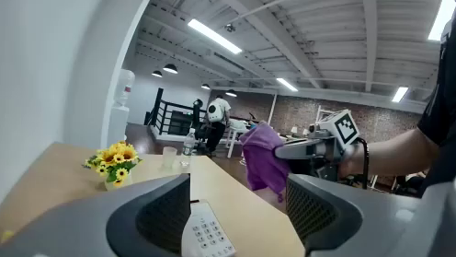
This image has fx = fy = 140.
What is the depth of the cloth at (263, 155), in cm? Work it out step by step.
Real size ≈ 14.9 cm
Endpoints: (256, 124), (273, 192)
Size in the image = √((273 − 256)² + (192 − 124)²) = 70 px
Distance = focal length × real size ÷ size in the image = 140 × 14.9 ÷ 70 = 29.8 cm
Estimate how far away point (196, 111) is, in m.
2.995
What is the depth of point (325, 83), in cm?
441.0
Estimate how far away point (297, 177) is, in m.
0.079
